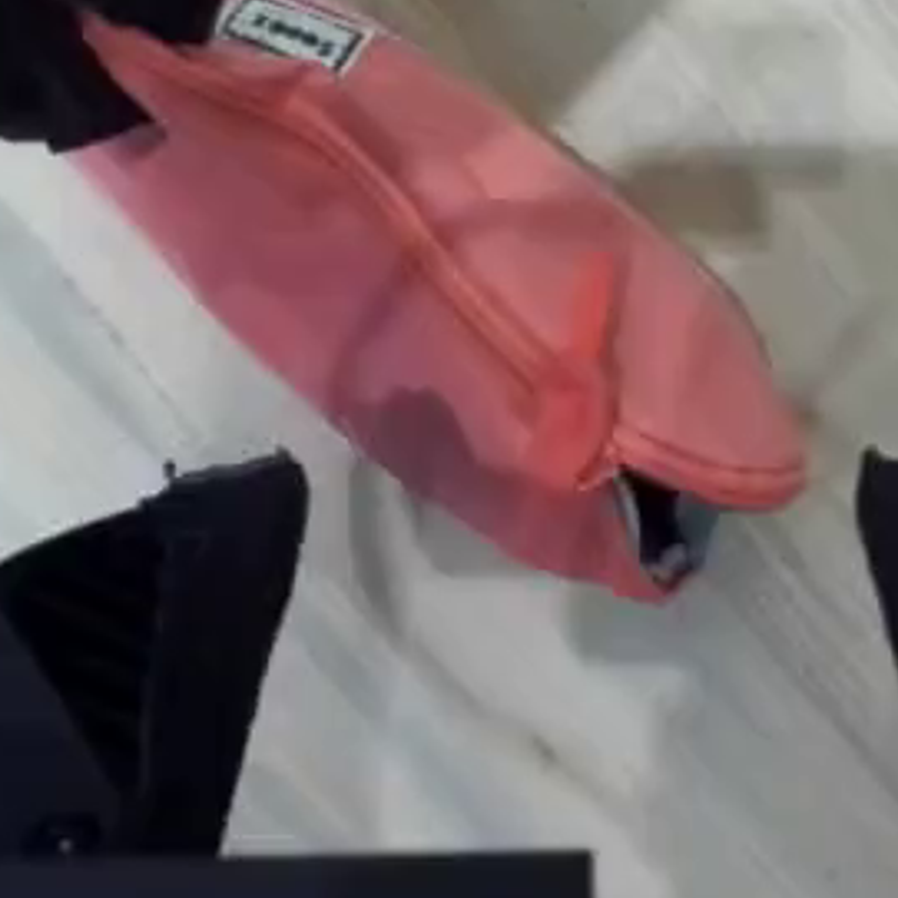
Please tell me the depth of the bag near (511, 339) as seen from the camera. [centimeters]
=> Close to 26.9cm.
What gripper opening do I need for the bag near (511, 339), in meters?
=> I'd put it at 0.092m.
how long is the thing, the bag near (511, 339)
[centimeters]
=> I'd put the bag near (511, 339) at 16.8cm.
